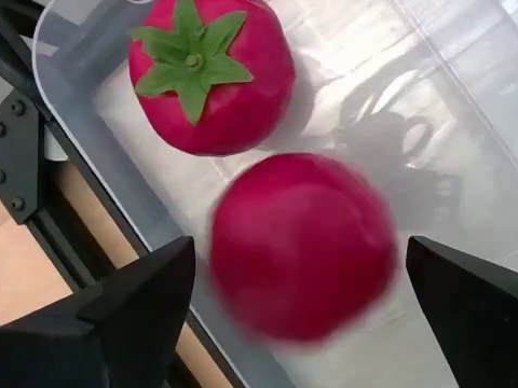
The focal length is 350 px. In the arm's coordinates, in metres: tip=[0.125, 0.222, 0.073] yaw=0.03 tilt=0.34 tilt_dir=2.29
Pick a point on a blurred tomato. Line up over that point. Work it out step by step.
Blurred tomato: pixel (300, 247)
Spot straight below the gripper: (308, 250)
Gap right in the image ≈ -0.003 m
Gap up in the image ≈ 0.001 m
Image right, in the arm's axes = (cos(yaw), sin(yaw)) = (cos(0.03), sin(0.03)) = (1.000, 0.030)
Image up, in the arm's axes = (-sin(yaw), cos(yaw)) = (-0.030, 1.000)
Move = gap right · image right + gap up · image up = -0.003 · (1.000, 0.030) + 0.001 · (-0.030, 1.000) = (-0.003, 0.001) m
Target = tip + move = (0.125, 0.222) + (-0.003, 0.001) = (0.122, 0.223) m
Distance to move = √((-0.003)² + 0.001²) = 0.003 m
Lined up to begin with (within 0.02 m)? 0.003 < 0.02, so yes
